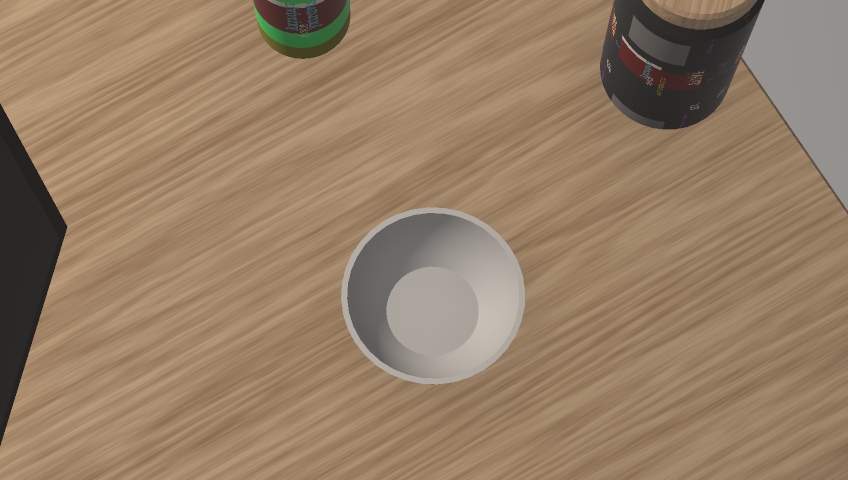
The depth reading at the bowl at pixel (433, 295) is 1002 mm.
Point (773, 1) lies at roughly 1793 mm from the camera.
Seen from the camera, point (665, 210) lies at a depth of 1020 mm.
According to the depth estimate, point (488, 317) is 994 mm from the camera.
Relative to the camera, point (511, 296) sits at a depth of 982 mm.
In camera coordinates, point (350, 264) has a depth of 975 mm.
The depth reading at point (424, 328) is 996 mm.
